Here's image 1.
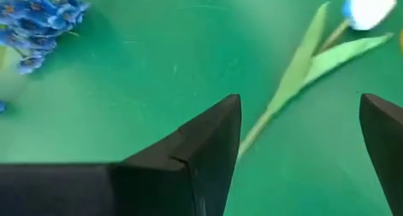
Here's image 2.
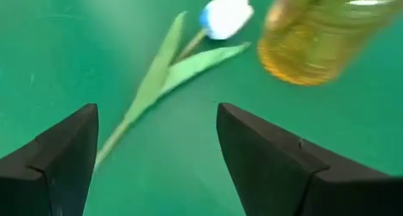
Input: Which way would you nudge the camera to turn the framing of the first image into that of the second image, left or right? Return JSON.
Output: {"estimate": "right"}
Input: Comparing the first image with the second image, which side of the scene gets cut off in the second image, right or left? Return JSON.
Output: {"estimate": "left"}
